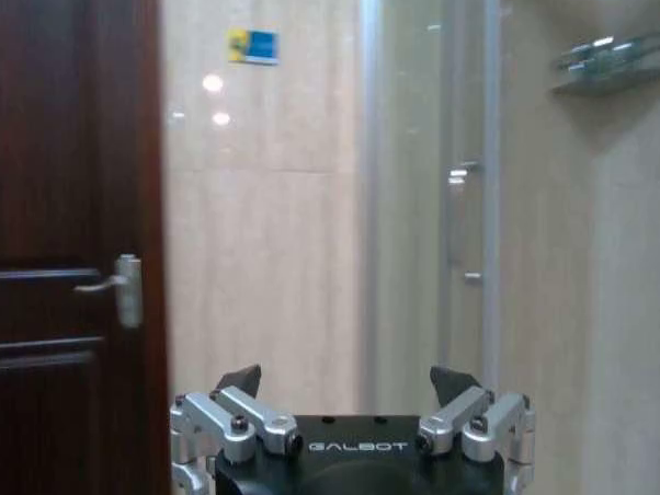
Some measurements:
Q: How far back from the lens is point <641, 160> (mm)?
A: 1113
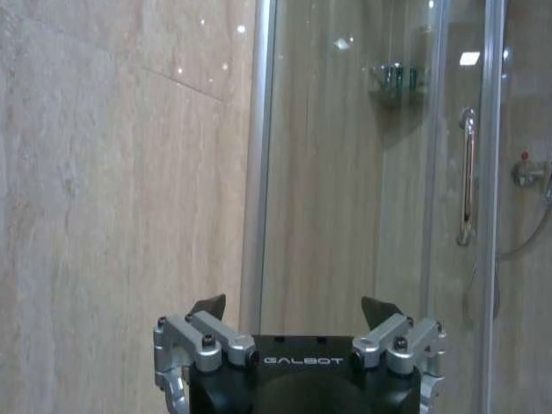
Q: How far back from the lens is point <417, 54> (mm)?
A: 1272
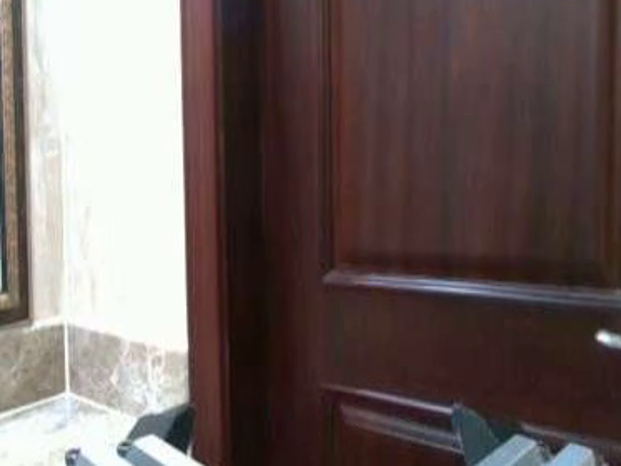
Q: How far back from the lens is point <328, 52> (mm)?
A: 877
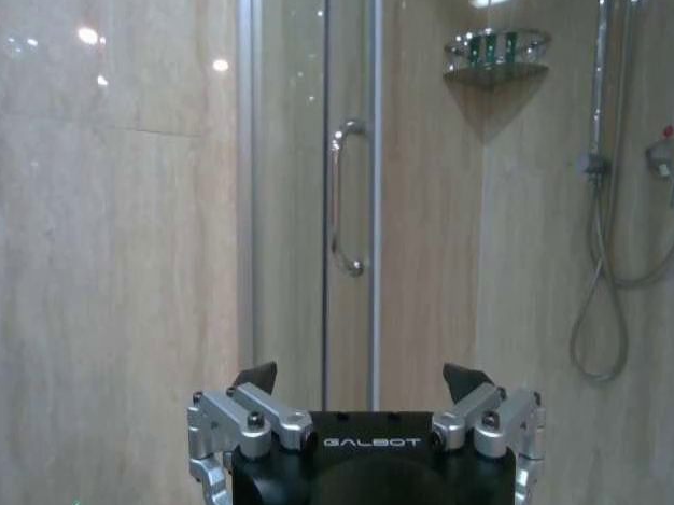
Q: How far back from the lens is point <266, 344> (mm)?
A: 874
